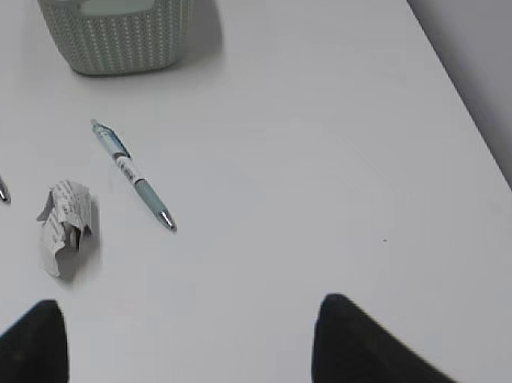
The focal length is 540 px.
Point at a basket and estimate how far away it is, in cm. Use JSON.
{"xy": [111, 29], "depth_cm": 48.7}
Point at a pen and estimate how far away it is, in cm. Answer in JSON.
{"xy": [106, 135], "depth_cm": 48.0}
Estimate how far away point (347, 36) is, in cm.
56.2
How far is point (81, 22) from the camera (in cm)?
48.1
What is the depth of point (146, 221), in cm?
42.5
